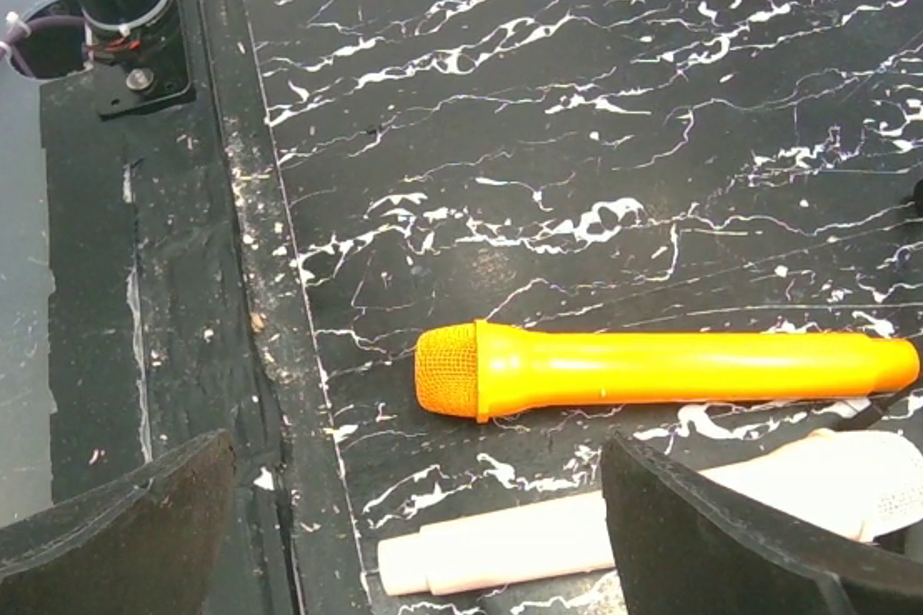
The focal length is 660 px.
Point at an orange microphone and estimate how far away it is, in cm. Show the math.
Position in the image: (480, 370)
Edges: (415, 370), (918, 370)
Span in the image = 918 - 415 = 503 px
Real span ≈ 23.4 cm
Depth = focal length × real span / span in the image = 660 × 23.4 / 503 = 30.7 cm
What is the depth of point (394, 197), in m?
0.40
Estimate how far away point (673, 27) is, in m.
0.43
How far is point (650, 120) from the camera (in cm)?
40.4
